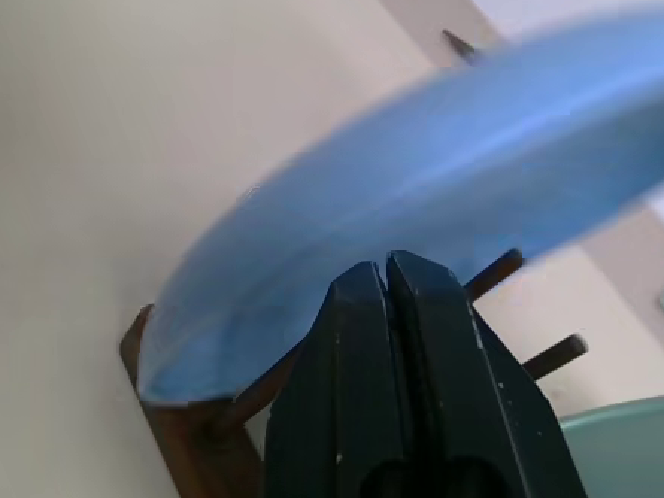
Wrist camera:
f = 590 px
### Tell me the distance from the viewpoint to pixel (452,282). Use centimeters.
Approx. 7.7 cm.

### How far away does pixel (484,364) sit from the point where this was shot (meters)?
Approx. 0.067 m.

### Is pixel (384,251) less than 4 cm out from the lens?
No.

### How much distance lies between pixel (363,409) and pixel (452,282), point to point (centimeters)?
Approx. 2.3 cm.

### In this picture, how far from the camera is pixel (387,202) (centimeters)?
Approx. 7.8 cm.

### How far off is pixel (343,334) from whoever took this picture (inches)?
Approx. 2.8 in.

